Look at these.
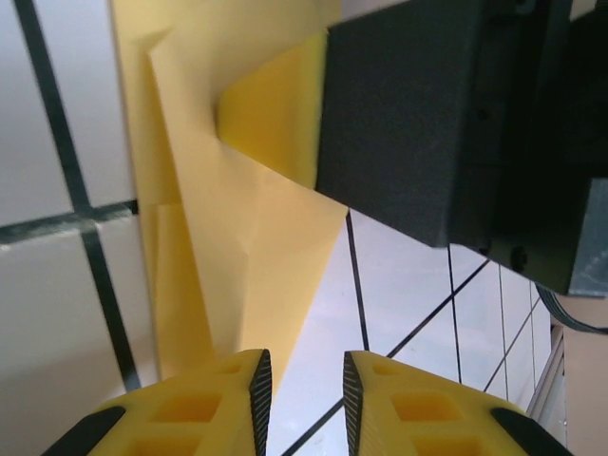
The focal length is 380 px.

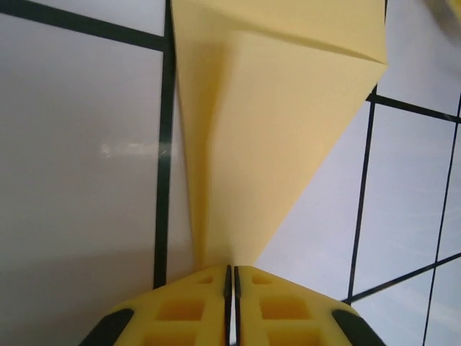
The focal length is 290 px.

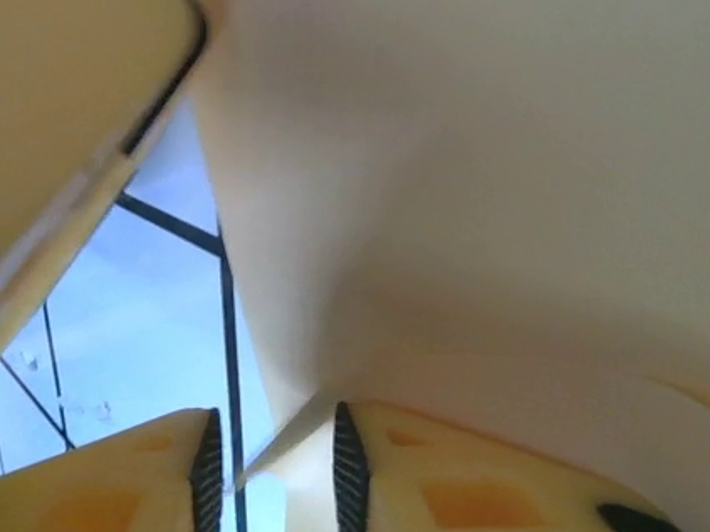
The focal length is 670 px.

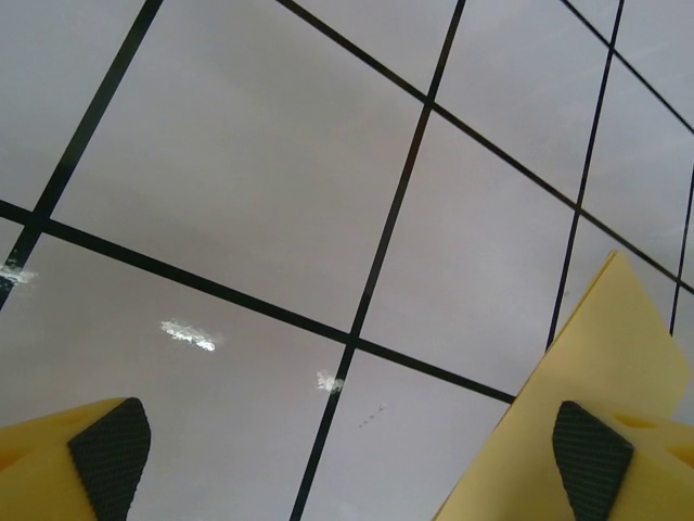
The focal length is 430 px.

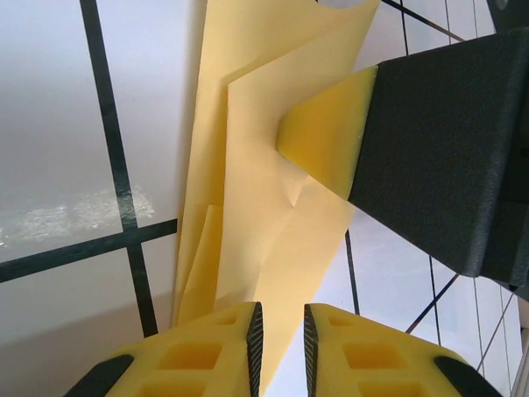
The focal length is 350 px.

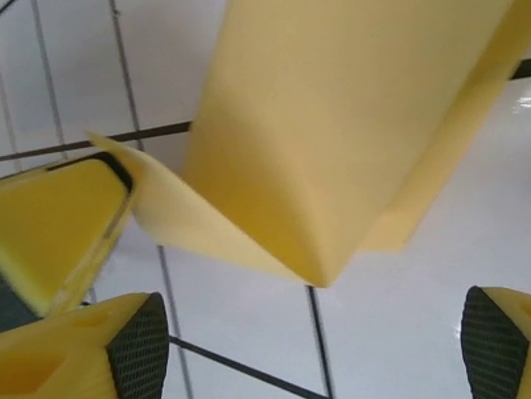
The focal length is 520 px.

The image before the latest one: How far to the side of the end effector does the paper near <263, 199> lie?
7 mm left
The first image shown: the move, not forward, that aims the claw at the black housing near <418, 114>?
24 mm right / 59 mm up
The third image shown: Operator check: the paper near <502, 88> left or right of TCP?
right
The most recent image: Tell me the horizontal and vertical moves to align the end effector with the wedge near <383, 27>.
18 mm right / 36 mm up
